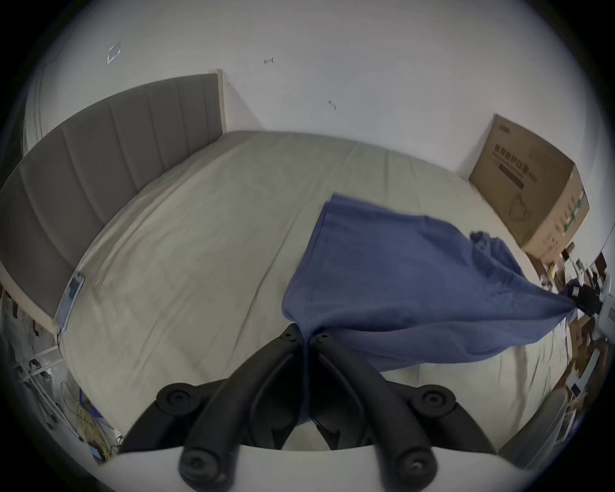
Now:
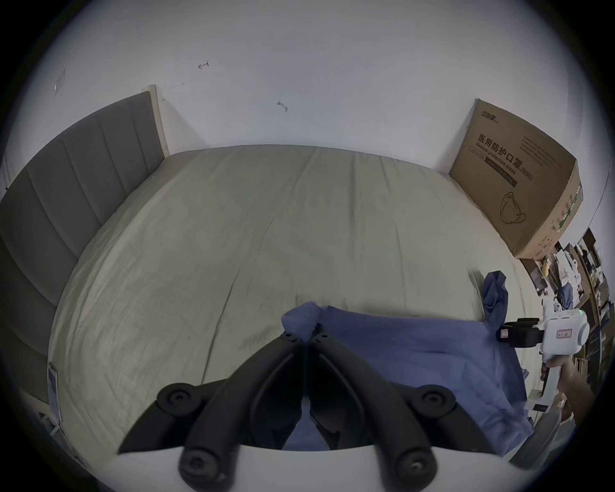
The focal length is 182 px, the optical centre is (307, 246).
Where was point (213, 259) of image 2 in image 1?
[286, 192]
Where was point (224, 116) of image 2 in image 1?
[282, 106]
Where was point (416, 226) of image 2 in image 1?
[434, 201]
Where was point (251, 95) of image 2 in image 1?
[307, 92]
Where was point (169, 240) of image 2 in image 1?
[246, 180]
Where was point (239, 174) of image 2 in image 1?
[298, 150]
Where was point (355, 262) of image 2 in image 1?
[388, 208]
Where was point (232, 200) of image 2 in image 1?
[296, 163]
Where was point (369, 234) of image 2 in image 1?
[398, 197]
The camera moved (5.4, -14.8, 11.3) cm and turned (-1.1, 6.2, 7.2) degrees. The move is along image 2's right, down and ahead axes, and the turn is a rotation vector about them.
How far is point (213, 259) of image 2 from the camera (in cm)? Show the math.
Match in image 1: (286, 192)
Lens distortion: too large to triangulate
Estimated depth ≈ 29.0 cm
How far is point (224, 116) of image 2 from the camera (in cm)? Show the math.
Match in image 1: (282, 106)
Lens distortion: too large to triangulate
Estimated depth ≈ 58.9 cm
